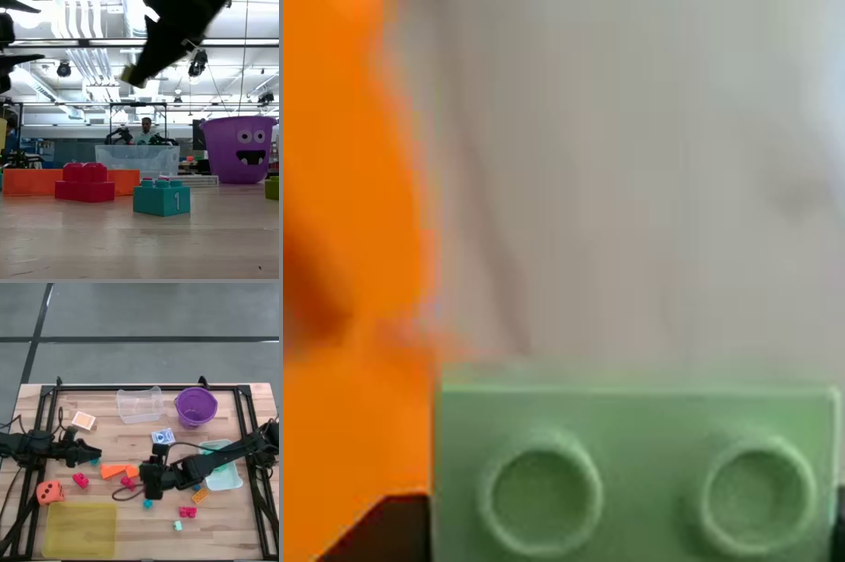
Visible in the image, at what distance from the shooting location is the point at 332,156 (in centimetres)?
24.4

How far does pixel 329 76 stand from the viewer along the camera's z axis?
0.25m

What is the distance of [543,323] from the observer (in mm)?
284

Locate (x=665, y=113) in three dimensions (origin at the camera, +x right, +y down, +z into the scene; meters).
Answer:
(0.027, -0.044, 0.326)

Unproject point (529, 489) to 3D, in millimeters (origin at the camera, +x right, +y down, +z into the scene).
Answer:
(-3, 16, 91)

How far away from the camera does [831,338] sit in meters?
0.32

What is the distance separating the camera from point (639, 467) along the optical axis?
0.298ft

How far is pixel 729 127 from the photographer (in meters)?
0.33

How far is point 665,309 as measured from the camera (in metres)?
0.30

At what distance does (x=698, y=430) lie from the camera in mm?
92

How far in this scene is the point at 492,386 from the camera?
0.306ft

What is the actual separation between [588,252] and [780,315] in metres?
0.06

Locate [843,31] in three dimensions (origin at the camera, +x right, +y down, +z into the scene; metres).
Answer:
(0.083, -0.074, 0.369)
